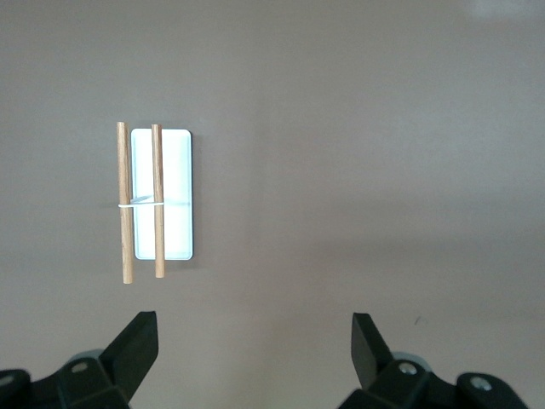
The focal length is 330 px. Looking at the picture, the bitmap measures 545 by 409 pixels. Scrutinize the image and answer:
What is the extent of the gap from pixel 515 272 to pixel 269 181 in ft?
1.709

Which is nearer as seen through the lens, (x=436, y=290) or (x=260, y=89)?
(x=260, y=89)

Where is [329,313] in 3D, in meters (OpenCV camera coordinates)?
(0.106, 0.208, 0.648)

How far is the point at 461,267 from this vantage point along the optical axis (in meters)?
0.645

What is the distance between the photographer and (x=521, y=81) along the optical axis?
0.605m

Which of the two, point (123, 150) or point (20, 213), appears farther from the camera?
point (20, 213)

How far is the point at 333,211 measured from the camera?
2.044 feet

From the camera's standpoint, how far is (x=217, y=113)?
1.949 feet

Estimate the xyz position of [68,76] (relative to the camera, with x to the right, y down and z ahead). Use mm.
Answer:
(-365, -233, 578)

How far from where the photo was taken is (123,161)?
18.87 inches

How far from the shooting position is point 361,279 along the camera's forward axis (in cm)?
64.1

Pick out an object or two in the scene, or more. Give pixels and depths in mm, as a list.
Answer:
- white tray [175, 153]: 591 mm

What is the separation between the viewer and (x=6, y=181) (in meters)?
0.596

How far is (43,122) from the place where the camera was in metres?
0.586

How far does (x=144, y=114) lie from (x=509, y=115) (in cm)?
67.4

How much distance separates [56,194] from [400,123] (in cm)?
64.7

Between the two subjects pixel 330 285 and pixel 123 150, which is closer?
pixel 123 150

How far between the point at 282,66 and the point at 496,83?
39.8cm
